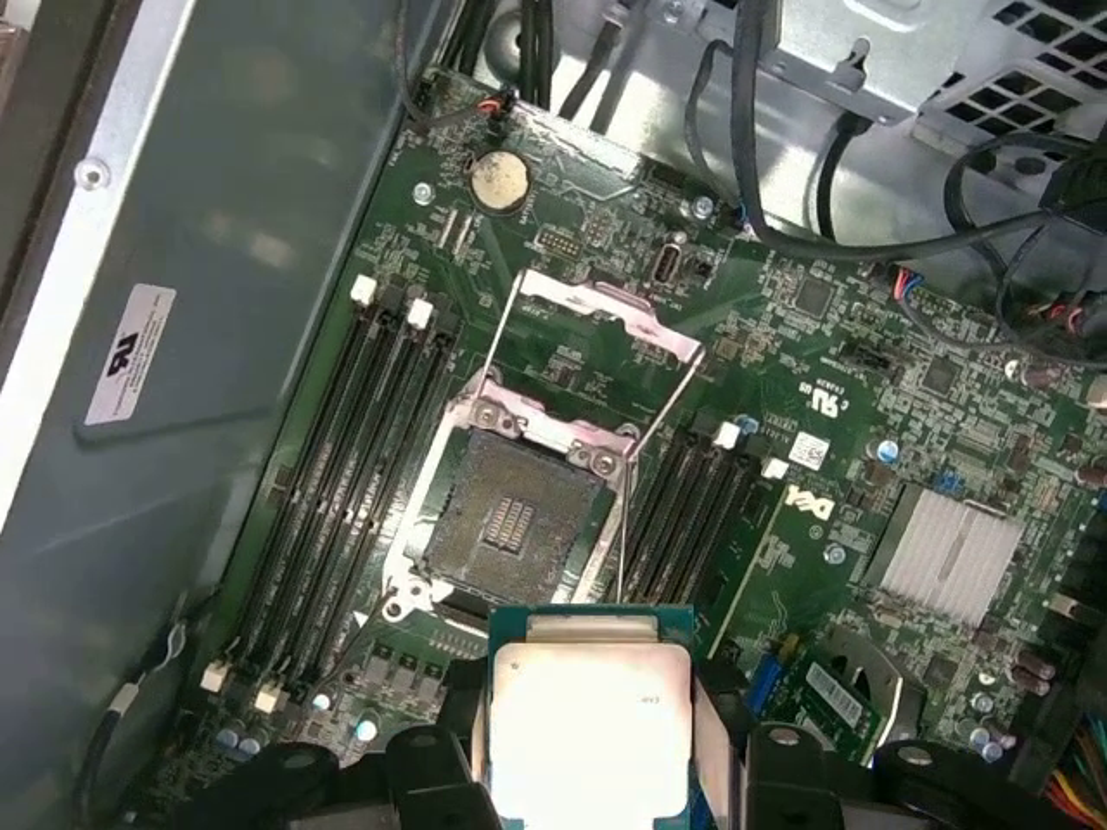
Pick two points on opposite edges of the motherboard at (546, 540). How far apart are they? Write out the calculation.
Physical size ≈ 31.1 cm
Edge pixels: (278, 437), (1012, 720)
Size in the image = √((1012 - 278)² + (720 - 437)²) = 787 px
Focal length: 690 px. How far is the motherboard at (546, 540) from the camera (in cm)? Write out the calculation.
Depth = focal length × physical size / size in the image = 690 × 31.1 / 787 = 27.3 cm
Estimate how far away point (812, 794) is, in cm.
9.0
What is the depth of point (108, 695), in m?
0.21
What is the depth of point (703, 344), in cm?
25.7
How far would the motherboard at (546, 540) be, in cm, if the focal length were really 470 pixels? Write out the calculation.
Depth = focal length × physical size / size in the image = 470 × 31.1 / 787 = 18.6 cm
